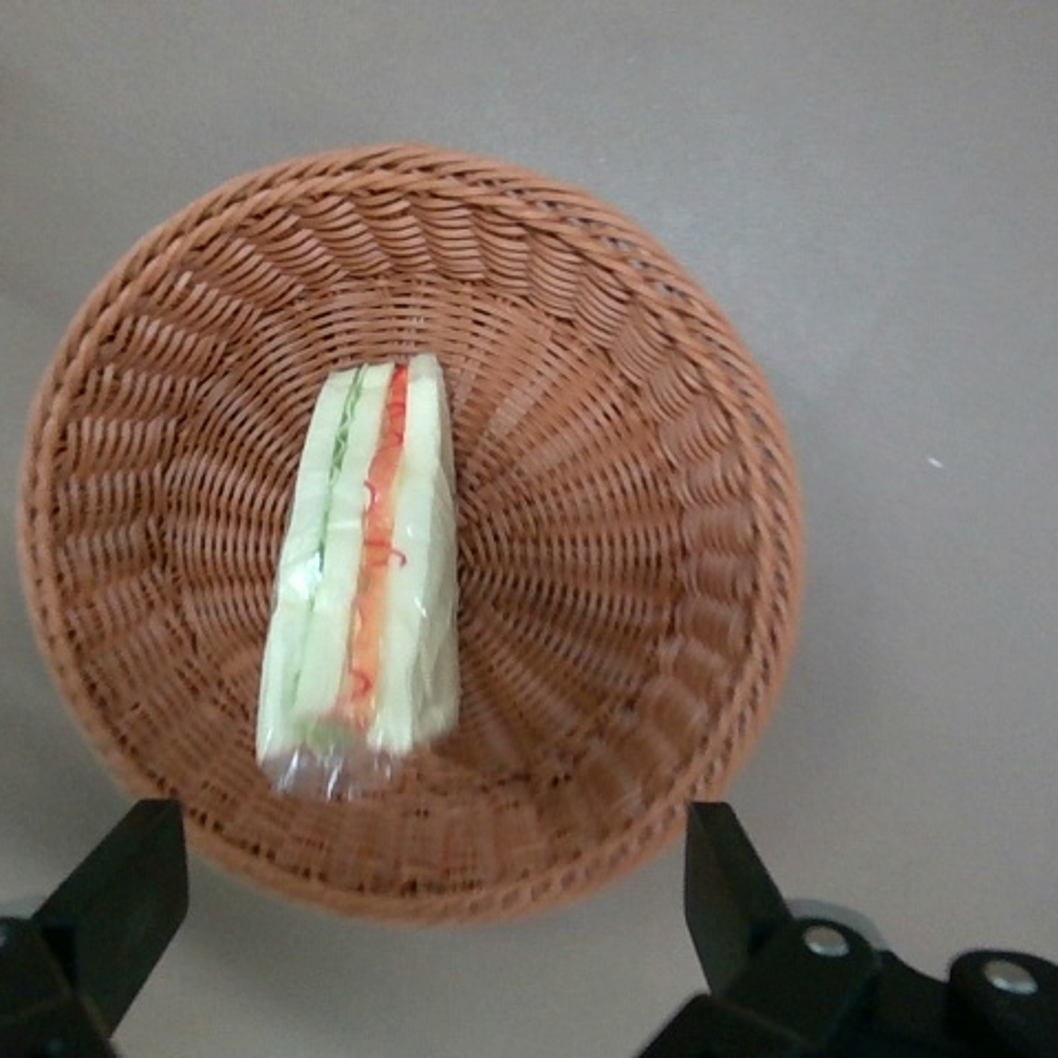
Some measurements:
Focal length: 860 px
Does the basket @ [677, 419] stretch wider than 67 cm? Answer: Nope
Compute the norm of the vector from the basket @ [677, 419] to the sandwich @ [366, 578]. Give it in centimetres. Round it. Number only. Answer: 13
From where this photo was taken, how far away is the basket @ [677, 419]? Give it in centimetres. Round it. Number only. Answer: 32
